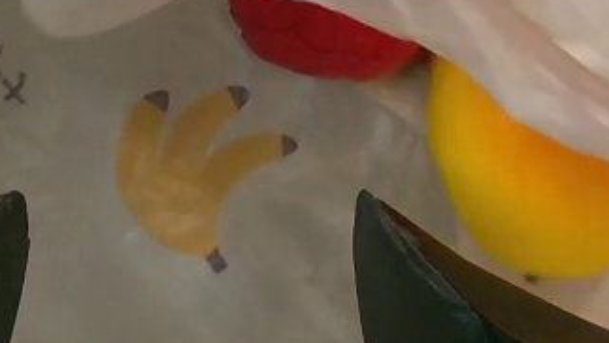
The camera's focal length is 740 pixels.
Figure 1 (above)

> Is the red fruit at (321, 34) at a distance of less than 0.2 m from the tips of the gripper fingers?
Yes
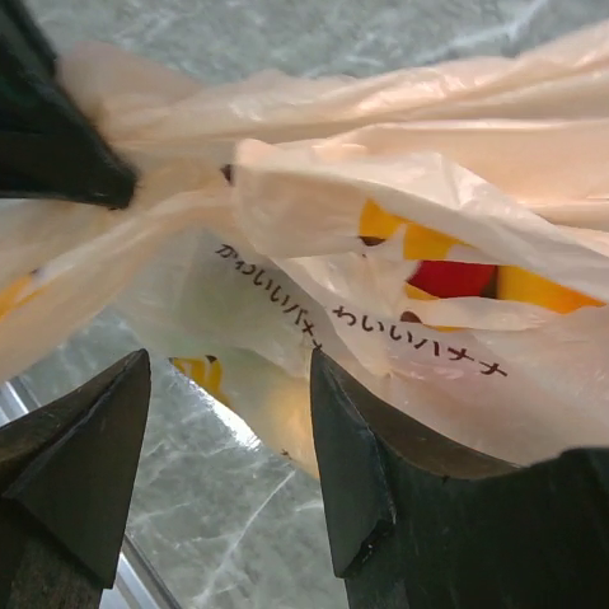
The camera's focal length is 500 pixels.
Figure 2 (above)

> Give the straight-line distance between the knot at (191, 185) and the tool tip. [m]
0.071 m
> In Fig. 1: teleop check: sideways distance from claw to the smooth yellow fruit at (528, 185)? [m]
Right: 0.087 m
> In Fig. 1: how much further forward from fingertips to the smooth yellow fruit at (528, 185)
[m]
0.029 m
